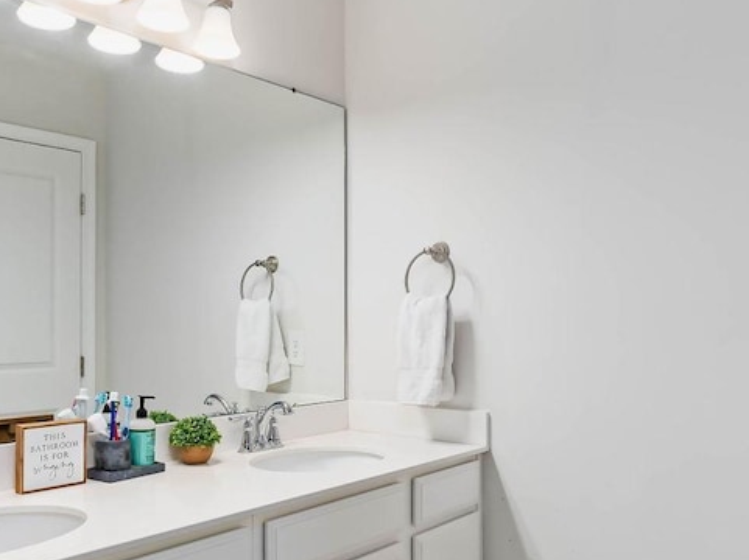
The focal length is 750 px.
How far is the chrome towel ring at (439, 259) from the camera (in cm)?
224.8
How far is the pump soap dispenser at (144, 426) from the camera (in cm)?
182.7
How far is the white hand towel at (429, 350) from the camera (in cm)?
219.1
